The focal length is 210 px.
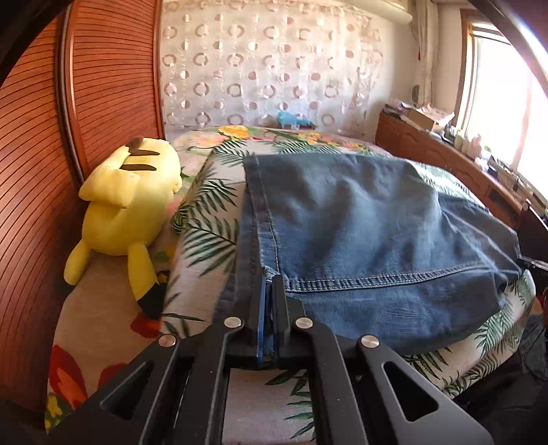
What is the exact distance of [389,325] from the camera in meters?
0.112

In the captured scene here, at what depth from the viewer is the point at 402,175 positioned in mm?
235

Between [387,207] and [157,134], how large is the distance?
3.843 feet

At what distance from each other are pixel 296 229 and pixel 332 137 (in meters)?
1.409

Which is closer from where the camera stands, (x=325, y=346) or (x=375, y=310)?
(x=325, y=346)

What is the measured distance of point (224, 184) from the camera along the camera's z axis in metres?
0.272

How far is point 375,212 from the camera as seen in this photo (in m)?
0.190

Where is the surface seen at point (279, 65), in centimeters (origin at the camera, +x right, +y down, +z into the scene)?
(9.6, -149.5, 148.8)

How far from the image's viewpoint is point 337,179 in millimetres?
219

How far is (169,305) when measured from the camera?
0.474 ft

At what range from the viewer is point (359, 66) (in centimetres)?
145.2

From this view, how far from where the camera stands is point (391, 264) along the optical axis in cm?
14.9

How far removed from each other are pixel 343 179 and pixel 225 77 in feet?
6.263

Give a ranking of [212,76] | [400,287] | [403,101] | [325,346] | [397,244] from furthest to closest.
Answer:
1. [403,101]
2. [212,76]
3. [397,244]
4. [400,287]
5. [325,346]

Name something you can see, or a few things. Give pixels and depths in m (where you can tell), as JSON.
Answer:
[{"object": "jeans", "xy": [370, 233], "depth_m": 0.169}, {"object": "yellow plush toy", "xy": [127, 212], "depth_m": 0.360}, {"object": "slatted wooden wardrobe", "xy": [38, 164]}]

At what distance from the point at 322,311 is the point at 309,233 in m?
0.066

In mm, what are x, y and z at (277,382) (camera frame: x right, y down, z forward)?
(5, 96, 111)

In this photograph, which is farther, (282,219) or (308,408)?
(282,219)
